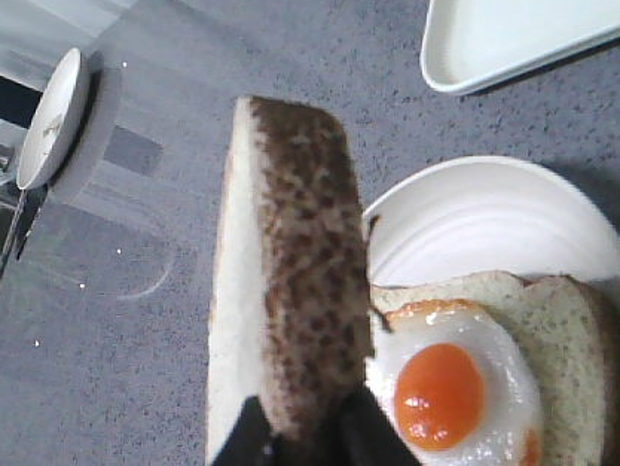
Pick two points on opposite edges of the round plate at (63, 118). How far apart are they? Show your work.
Physical size ~ 19.5 cm
Edge pixels: (31, 187), (80, 54)
Size in pixels = sqrt((80 - 31)**2 + (187 - 54)**2) = 142 px
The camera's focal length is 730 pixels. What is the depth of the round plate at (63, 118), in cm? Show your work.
Depth = focal length * physical size / size in pixels = 730 * 19.5 / 142 = 100.2 cm
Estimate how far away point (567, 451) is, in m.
0.21
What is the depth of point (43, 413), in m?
0.69
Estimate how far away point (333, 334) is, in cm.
9.9
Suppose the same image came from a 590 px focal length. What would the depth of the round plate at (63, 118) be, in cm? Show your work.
Depth = focal length * physical size / size in pixels = 590 * 19.5 / 142 = 81.0 cm
